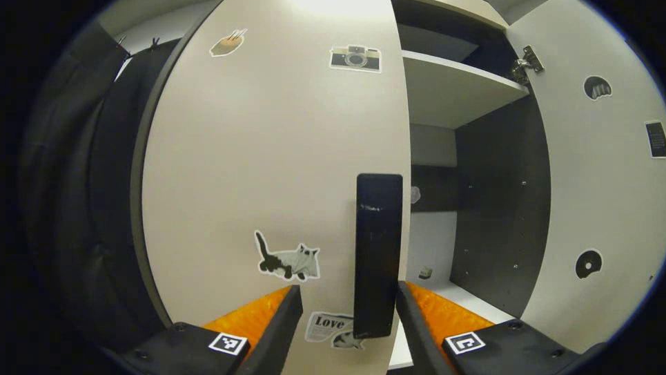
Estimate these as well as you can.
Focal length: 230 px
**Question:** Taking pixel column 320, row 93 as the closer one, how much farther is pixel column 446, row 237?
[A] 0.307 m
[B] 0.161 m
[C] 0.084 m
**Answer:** [A]

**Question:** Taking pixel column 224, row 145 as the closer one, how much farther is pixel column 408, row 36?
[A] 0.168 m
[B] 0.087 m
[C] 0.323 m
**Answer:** [A]

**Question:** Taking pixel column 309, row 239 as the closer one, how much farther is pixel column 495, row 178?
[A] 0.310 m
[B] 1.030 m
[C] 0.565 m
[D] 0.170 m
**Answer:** [D]

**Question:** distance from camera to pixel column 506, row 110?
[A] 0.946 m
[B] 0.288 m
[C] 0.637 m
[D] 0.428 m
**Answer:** [B]

